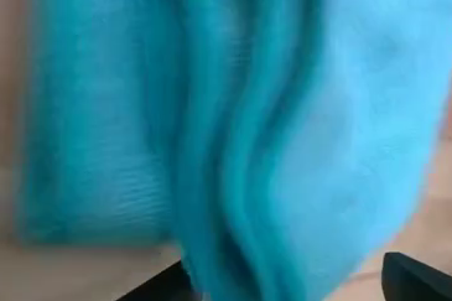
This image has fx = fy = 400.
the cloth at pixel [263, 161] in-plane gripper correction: left 0.8cm, up 3.4cm
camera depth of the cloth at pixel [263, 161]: 8.4cm
